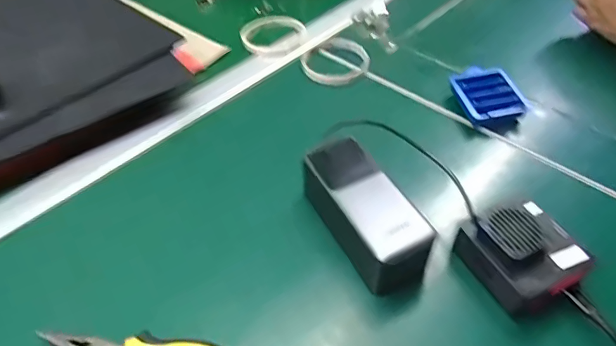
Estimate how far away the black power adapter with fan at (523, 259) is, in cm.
35.1
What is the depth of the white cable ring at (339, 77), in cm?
56.4
